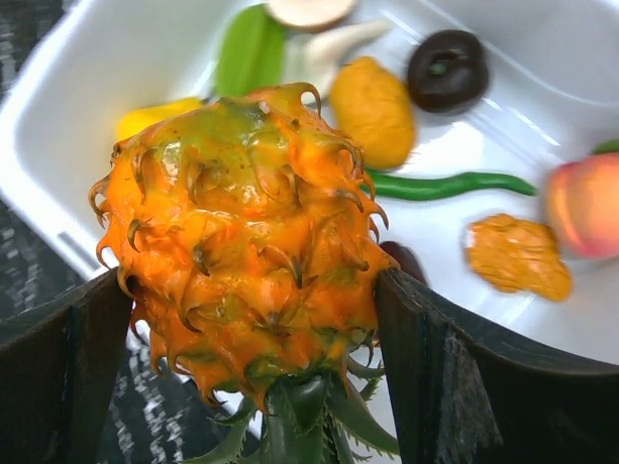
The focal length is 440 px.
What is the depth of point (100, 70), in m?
0.324
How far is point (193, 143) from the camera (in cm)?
12.1
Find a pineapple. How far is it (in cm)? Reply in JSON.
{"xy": [236, 209], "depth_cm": 11.4}
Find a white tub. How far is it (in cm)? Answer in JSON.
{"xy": [599, 47], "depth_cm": 24.8}
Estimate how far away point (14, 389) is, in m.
0.075
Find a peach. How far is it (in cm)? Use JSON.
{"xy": [608, 194], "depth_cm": 28.7}
